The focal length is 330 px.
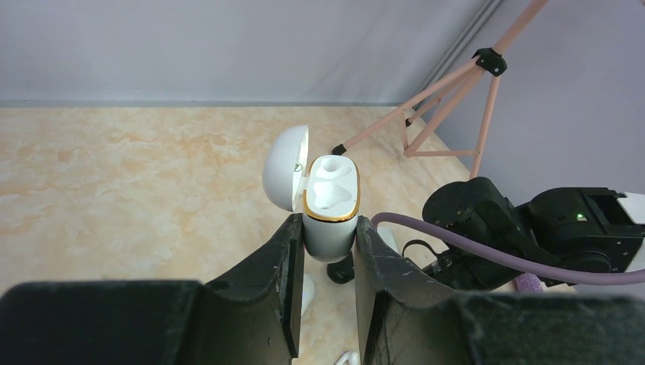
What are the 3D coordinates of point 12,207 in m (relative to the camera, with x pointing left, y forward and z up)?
(0.332, 0.343, -0.026)

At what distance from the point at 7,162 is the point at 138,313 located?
485 millimetres

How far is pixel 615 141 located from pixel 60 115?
39.69 inches

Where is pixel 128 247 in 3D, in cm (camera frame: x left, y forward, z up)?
(22.5, 36.9, -7.4)

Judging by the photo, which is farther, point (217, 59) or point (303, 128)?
point (217, 59)

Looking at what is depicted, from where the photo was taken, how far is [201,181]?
0.471 metres

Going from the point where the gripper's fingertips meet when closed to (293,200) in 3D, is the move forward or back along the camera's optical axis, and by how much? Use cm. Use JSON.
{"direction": "back", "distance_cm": 2.6}

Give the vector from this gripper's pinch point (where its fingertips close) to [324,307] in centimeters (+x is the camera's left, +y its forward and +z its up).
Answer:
(0.5, 28.3, -14.5)

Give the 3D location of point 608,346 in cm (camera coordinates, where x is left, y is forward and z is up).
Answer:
(-2.6, 3.0, -1.5)

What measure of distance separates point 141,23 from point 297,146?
0.454 m

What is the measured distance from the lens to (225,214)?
454mm

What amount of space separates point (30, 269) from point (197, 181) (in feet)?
0.667

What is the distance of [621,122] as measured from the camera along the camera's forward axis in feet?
2.236

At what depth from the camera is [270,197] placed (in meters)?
0.125

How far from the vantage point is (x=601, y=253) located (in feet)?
0.900

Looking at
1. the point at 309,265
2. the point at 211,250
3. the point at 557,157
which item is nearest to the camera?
the point at 211,250

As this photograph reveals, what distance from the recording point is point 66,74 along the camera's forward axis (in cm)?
44.7

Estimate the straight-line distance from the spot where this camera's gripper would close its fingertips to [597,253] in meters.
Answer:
0.262

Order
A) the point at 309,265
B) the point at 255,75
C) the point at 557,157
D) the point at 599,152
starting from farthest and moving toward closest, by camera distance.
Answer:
1. the point at 557,157
2. the point at 599,152
3. the point at 255,75
4. the point at 309,265

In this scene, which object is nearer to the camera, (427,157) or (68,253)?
(68,253)

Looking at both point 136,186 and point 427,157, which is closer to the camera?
point 136,186

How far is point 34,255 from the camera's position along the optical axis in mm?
324

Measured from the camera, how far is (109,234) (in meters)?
0.369

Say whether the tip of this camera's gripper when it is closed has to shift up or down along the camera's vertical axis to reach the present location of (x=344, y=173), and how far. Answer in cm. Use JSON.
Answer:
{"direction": "up", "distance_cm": 2.3}

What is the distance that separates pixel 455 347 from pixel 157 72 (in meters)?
0.592

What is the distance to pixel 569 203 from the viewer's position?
30.5cm

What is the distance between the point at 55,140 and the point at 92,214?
124mm
